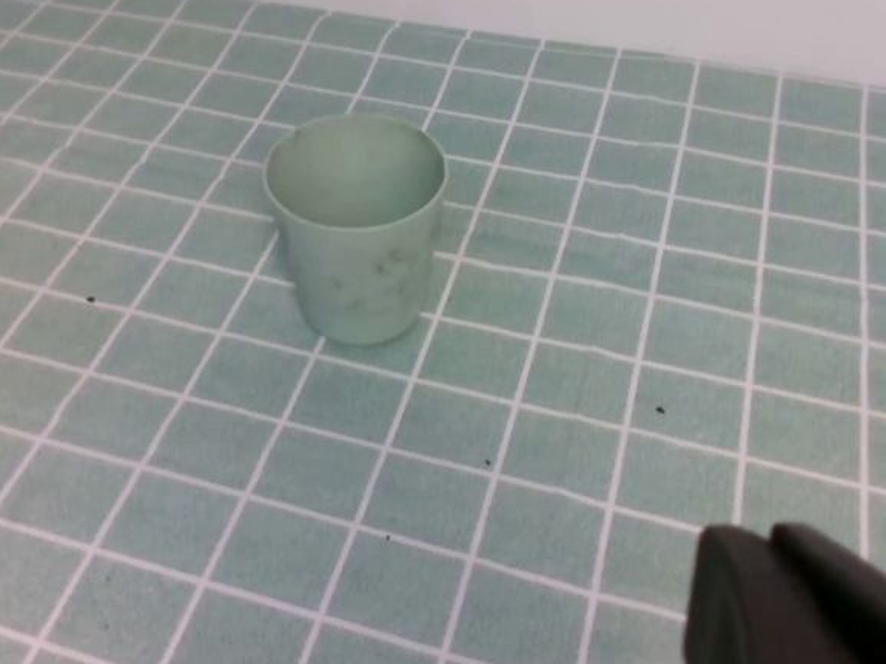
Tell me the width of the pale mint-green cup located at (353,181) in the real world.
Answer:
6.5 centimeters
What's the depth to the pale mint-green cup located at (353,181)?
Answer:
43.5 centimeters
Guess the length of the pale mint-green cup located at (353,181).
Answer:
10.4 centimeters
